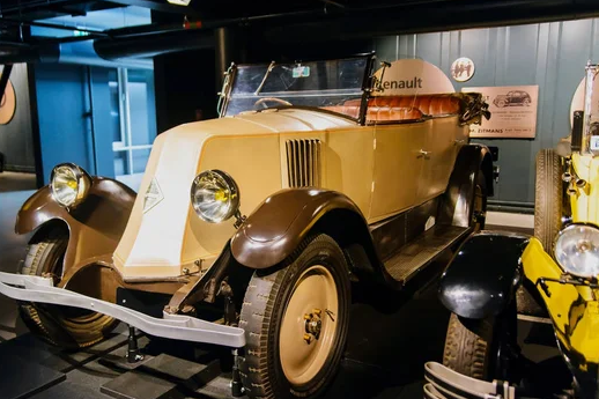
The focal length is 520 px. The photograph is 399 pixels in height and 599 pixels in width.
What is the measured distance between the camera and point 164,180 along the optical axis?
2.83 metres

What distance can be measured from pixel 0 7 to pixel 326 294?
9.81 metres

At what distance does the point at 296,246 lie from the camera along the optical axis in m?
2.37

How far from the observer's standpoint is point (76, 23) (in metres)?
12.3

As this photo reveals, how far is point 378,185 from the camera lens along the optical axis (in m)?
3.80

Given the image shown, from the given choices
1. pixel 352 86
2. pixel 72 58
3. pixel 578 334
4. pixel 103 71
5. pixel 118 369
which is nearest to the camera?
pixel 578 334

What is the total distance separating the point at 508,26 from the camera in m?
6.18

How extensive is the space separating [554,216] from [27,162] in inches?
545

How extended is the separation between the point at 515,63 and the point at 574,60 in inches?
26.6

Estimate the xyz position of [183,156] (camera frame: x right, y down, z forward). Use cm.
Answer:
(-63, -23, 281)

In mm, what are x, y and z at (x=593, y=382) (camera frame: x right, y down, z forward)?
(1034, 643, 1856)

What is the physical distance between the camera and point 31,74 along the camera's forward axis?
11022mm

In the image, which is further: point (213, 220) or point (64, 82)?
point (64, 82)

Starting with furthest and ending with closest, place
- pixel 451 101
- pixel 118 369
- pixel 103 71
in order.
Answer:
pixel 103 71, pixel 451 101, pixel 118 369

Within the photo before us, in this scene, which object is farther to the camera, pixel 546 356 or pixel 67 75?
pixel 67 75

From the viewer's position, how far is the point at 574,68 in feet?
21.4

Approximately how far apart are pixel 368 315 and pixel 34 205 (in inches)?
96.0

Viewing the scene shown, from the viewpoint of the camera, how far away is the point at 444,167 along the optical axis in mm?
5022

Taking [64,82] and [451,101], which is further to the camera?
[64,82]

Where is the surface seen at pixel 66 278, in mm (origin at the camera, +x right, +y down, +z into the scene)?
(-1330, 449, 2921)

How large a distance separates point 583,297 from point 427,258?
155 centimetres

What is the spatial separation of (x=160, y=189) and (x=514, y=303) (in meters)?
1.87

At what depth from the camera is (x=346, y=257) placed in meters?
3.18
